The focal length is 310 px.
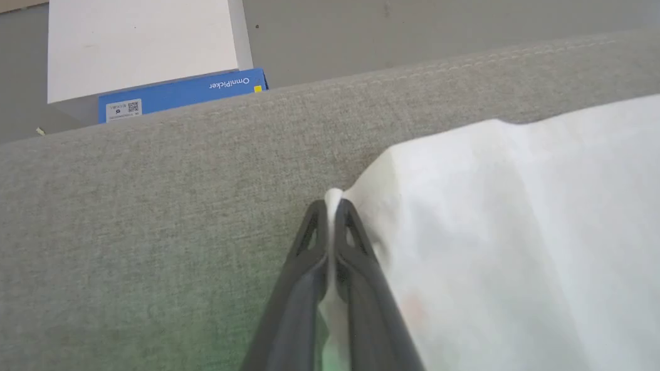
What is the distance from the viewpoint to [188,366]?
0.102 m

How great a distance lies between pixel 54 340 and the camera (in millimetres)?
102

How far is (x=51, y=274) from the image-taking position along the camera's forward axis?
11.0 centimetres

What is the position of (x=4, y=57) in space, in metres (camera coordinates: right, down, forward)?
(-0.579, -0.228, 0.503)

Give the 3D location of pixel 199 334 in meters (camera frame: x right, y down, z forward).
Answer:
(-0.046, 0.052, 0.105)

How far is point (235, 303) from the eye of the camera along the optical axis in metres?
0.109

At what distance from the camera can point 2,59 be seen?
503mm

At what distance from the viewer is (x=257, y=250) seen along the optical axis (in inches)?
4.44

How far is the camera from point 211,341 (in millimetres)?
105

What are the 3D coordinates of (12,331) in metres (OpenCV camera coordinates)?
(-0.114, 0.053, 0.101)

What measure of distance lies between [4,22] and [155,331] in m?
0.751

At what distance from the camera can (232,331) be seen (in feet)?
0.348

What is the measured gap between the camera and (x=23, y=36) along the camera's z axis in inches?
20.05
